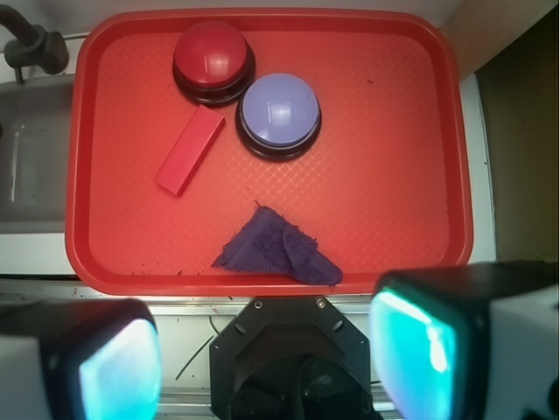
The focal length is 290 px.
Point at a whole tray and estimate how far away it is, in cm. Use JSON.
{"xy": [402, 175], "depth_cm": 31.5}
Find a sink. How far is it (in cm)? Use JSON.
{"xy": [31, 167], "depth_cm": 31.4}
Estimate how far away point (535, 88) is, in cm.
25.5
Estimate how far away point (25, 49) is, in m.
0.287
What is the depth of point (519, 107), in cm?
28.0
